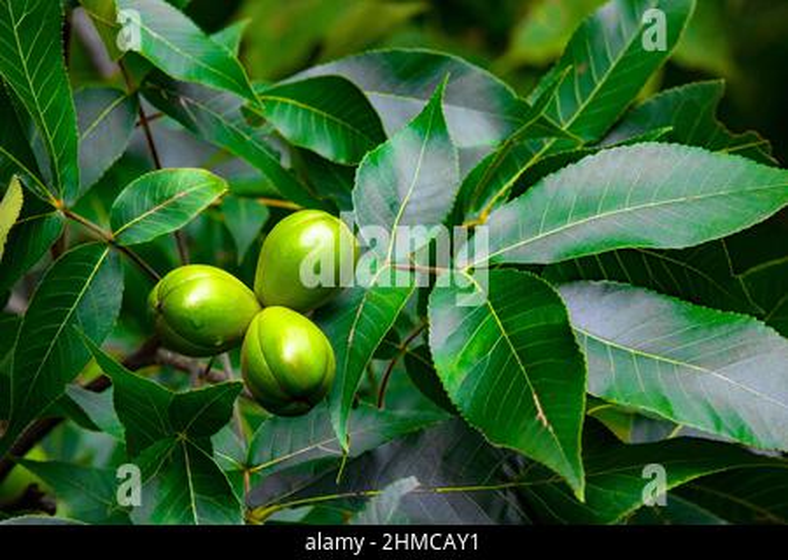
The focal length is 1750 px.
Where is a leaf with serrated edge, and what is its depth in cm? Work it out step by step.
Location: (512, 366)
Endpoints: (459, 273), (582, 494)
Apparent size = sqrt((582 - 459)^2 + (494 - 273)^2) = 253 px
Actual size: about 8.0 cm
Distance from the camera = focal length * actual size / apparent size = 1750 * 8.0 / 253 = 55.3 cm
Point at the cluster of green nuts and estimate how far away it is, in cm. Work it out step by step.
Location: (263, 312)
Endpoints: (184, 354), (358, 251)
Apparent size = sqrt((358 - 184)^2 + (354 - 251)^2) = 202 px
Actual size: about 6.7 cm
Distance from the camera = focal length * actual size / apparent size = 1750 * 6.7 / 202 = 58.0 cm
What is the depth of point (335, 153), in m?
0.677
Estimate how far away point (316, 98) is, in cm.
67.9
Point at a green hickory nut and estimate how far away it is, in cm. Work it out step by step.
Location: (202, 310)
Endpoints: (149, 307), (258, 312)
Apparent size = sqrt((258 - 149)^2 + (312 - 307)^2) = 109 px
Actual size: about 3.6 cm
Distance from the camera = focal length * actual size / apparent size = 1750 * 3.6 / 109 = 57.8 cm
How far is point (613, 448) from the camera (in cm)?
59.9
